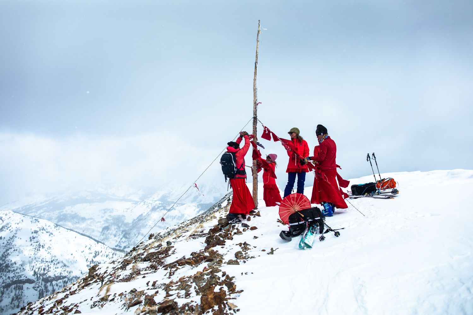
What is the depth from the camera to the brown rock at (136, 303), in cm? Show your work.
Edges: (127, 306), (142, 300)
True size parallel to the image plane: about 29.2 cm
Apparent size = sqrt((142 - 127)^2 + (306 - 300)^2) = 16 px
Focal length: about 220 px
Distance from the camera = focal length * true size / apparent size = 220 * 29.2 / 16 = 401.5 cm
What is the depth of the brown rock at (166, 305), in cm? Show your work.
Edges: (157, 311), (176, 301)
True size parallel to the image plane: about 34.5 cm
Apparent size = sqrt((176 - 157)^2 + (311 - 301)^2) = 21 px
Distance from the camera = focal length * true size / apparent size = 220 * 34.5 / 21 = 361.4 cm
